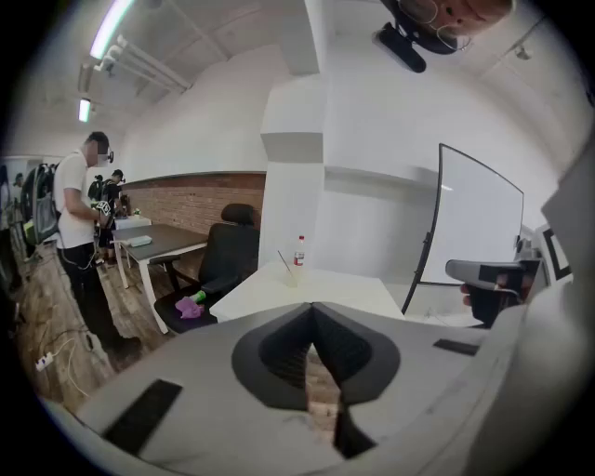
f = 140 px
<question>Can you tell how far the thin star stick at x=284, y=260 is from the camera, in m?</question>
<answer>~0.952 m</answer>
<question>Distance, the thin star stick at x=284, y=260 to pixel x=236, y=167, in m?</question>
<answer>~0.828 m</answer>
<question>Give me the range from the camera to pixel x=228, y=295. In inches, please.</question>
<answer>~21.4 in</answer>
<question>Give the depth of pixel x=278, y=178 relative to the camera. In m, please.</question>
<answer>~0.889 m</answer>
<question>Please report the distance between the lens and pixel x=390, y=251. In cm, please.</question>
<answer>~94.6 cm</answer>
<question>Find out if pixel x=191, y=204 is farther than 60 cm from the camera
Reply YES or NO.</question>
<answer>YES</answer>
